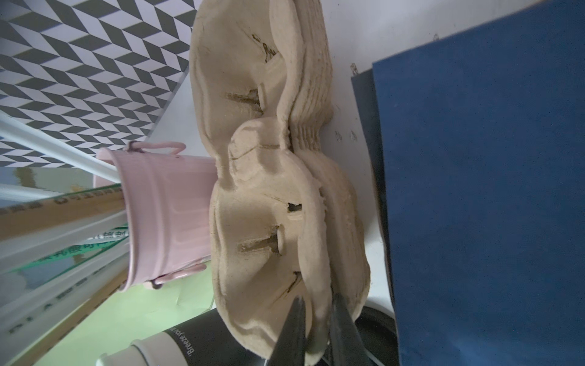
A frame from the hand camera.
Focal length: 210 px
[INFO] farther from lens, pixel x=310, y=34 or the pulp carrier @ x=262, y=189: pulp carrier @ x=262, y=189
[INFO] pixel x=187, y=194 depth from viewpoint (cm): 14.6
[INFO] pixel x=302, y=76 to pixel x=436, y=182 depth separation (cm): 3.1
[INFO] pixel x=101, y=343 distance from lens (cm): 18.8
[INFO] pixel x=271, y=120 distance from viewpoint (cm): 12.0
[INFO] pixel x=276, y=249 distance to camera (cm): 16.0
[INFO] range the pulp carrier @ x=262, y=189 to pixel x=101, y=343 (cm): 21.6
